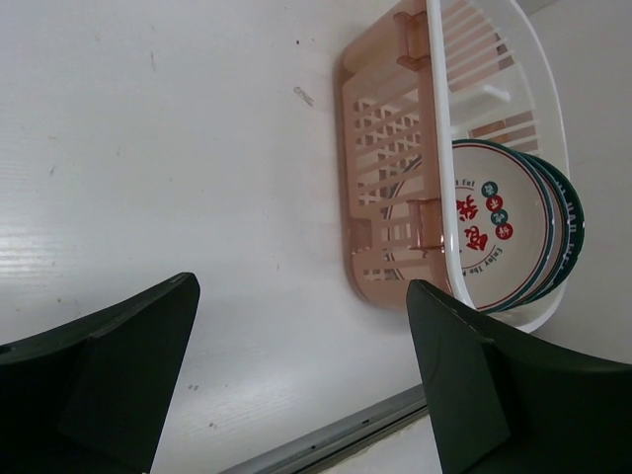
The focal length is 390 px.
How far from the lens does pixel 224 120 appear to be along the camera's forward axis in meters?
0.386

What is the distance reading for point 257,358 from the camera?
0.387 meters

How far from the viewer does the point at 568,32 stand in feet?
2.609

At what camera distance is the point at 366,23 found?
1.786 ft

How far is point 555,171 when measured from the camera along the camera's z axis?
0.414 m

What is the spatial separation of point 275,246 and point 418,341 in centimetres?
29.0

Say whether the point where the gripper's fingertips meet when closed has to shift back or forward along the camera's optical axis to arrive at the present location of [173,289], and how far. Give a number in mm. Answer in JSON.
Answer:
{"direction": "back", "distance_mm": 23}

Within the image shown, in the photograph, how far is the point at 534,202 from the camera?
38.3cm

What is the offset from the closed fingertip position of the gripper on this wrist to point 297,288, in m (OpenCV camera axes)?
(-0.014, 0.036, 0.276)

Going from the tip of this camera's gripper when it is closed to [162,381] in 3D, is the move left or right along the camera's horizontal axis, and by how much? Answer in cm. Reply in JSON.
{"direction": "left", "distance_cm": 4.1}

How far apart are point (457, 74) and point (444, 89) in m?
0.281

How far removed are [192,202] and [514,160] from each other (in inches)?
12.75

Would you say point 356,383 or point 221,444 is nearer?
point 221,444

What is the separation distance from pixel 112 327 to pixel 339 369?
0.394 meters

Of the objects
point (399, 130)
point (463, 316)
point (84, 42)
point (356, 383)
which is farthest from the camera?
point (356, 383)

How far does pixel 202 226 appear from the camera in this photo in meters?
0.361

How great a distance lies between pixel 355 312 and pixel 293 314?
0.095 m

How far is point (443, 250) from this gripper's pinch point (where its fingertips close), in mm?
222

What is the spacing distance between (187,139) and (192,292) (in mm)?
248

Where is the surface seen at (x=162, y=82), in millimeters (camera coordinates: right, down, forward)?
(-139, -143, 348)

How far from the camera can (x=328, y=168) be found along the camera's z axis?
0.472m

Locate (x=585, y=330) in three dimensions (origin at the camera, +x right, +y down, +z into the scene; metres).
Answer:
(0.545, 0.182, 0.777)

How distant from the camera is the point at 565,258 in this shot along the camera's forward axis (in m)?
0.378

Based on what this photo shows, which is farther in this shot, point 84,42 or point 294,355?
point 294,355

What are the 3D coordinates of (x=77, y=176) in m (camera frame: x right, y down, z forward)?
(-0.183, -0.049, 0.295)

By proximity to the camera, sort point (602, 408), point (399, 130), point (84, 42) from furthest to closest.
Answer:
point (399, 130) > point (84, 42) > point (602, 408)

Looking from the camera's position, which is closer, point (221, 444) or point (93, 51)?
point (93, 51)
